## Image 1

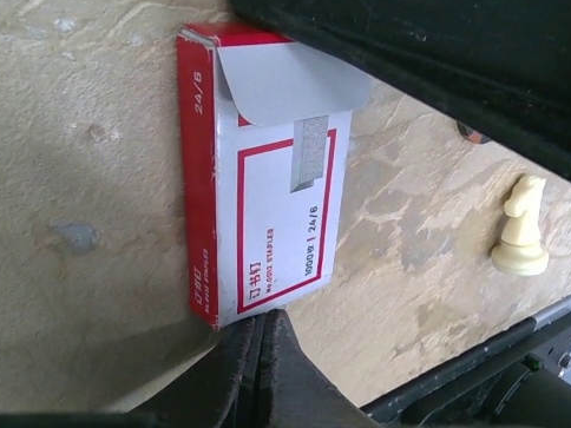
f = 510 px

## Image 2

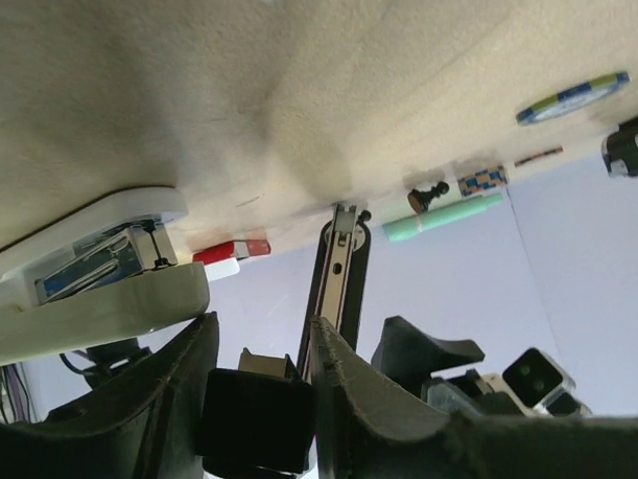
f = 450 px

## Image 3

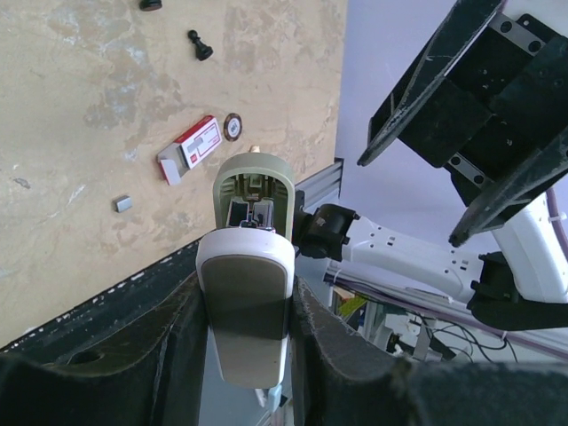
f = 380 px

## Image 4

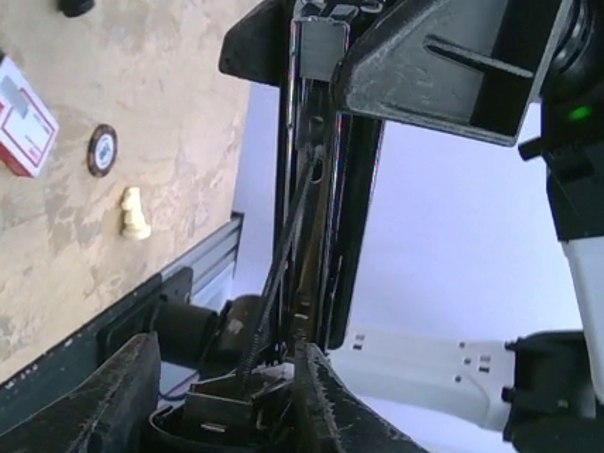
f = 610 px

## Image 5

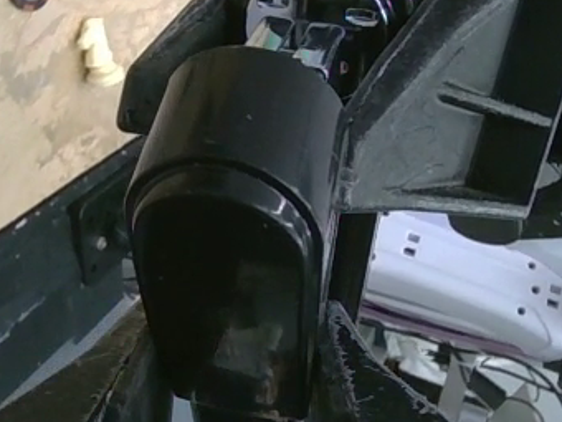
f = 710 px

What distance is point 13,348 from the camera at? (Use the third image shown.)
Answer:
Approx. 33.4 centimetres.
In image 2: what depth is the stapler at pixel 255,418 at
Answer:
Approx. 10.7 centimetres.
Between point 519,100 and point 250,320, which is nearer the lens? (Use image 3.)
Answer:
Point 250,320.
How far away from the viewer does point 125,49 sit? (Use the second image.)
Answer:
Approx. 6.0 centimetres.
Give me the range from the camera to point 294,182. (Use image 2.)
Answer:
Approx. 19.0 centimetres.
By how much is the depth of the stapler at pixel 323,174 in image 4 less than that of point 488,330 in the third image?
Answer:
65.5 centimetres.
